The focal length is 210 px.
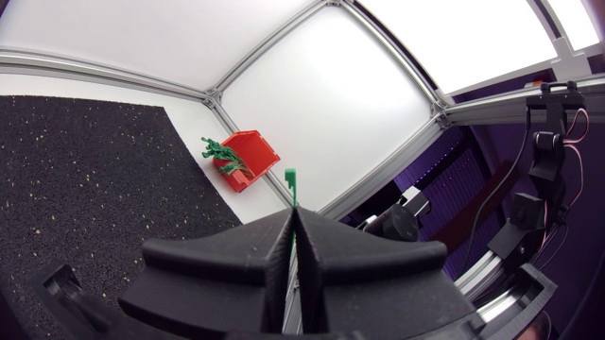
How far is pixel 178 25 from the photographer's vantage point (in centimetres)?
46.5

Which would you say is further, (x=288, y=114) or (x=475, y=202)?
(x=475, y=202)

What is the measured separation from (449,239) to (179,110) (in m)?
2.728

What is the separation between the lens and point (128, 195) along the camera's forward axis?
281mm

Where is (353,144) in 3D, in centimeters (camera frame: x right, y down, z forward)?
(24.0, -4.0, 84.3)

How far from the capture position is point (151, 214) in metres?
0.303

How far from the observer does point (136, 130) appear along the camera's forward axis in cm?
38.9

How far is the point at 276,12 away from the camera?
0.722 meters

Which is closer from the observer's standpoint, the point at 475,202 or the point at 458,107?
the point at 458,107

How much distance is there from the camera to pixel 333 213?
0.842 metres

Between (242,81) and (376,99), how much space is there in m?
0.581

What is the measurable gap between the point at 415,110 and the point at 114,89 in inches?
41.49

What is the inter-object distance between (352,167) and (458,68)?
0.567 m

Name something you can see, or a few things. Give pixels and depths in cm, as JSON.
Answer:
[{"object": "red box", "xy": [251, 161], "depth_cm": 77.6}]

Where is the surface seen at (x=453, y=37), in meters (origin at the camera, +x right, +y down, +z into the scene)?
(0.476, -0.348, 0.435)

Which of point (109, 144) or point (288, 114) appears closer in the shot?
point (109, 144)

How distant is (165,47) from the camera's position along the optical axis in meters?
0.504

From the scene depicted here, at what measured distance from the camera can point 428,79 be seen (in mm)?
779
